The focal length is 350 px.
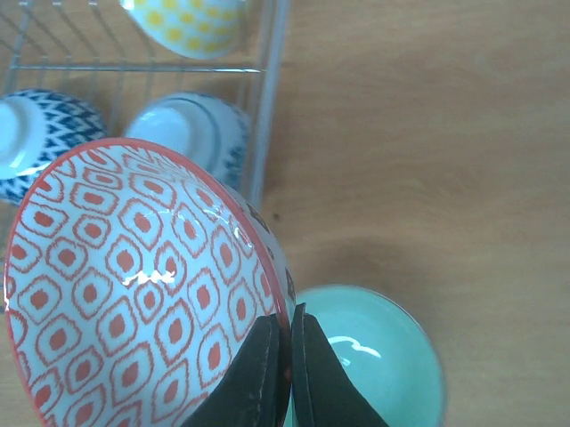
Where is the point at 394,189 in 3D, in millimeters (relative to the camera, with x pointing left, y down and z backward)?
(-91, -18, -286)

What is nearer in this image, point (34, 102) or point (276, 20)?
point (34, 102)

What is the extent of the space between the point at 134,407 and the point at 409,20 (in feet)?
1.136

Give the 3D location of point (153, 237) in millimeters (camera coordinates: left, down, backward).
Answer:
(54, 11, -148)

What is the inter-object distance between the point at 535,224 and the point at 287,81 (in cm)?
23.4

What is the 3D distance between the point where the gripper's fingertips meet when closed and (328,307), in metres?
0.139

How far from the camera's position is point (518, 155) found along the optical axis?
272 mm

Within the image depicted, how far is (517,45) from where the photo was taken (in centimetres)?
28.7

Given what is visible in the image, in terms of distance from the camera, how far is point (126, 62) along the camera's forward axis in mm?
357

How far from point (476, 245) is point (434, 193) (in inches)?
1.99

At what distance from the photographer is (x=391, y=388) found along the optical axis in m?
0.225

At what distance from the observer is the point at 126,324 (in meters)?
0.150

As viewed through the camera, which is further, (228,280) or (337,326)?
(337,326)

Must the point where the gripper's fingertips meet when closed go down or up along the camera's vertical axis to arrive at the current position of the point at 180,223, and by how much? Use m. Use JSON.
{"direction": "up", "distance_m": 0.029}

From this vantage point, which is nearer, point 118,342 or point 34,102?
point 118,342

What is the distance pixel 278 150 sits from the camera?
309 millimetres

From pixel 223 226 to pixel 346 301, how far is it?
0.119m

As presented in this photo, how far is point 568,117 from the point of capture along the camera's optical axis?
0.887ft

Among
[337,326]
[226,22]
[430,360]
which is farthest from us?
[226,22]

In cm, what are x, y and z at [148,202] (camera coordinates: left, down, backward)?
(5.4, -0.3, -14.1)

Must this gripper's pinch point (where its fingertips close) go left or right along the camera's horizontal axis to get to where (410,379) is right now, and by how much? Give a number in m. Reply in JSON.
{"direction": "right", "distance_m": 0.079}

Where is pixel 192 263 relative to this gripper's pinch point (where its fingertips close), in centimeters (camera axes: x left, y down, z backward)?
(3.9, -1.1, -5.3)

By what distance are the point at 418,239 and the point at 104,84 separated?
0.338 metres

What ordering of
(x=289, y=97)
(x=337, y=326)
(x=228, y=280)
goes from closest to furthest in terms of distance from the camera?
(x=228, y=280)
(x=337, y=326)
(x=289, y=97)

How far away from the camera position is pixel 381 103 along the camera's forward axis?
30.0cm

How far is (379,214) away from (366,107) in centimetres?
9.5

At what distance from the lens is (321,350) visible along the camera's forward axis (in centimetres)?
7.0
